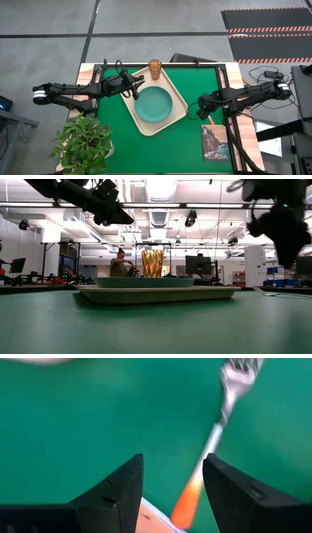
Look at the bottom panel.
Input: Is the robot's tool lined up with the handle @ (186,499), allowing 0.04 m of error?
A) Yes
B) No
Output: B
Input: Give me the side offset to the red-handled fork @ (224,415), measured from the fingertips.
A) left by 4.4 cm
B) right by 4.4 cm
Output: B
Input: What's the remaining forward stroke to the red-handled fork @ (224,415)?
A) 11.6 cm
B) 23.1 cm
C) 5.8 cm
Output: C
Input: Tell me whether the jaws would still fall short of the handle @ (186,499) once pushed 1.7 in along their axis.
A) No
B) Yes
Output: B
